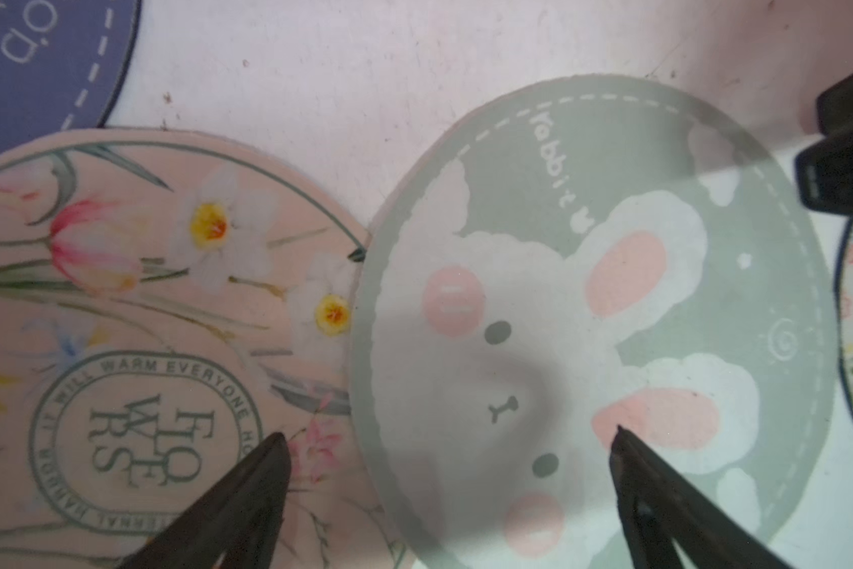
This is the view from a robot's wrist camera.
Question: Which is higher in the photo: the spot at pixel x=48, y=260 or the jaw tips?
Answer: The spot at pixel x=48, y=260 is higher in the photo.

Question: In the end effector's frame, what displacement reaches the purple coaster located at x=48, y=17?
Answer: 4.7 inches left, 4.0 inches up and 2.3 inches forward to reach the purple coaster located at x=48, y=17.

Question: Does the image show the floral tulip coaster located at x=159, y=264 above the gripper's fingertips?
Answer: Yes.

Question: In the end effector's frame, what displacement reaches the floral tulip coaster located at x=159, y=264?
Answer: 3.4 inches left, 1.6 inches up and 1.2 inches forward to reach the floral tulip coaster located at x=159, y=264.

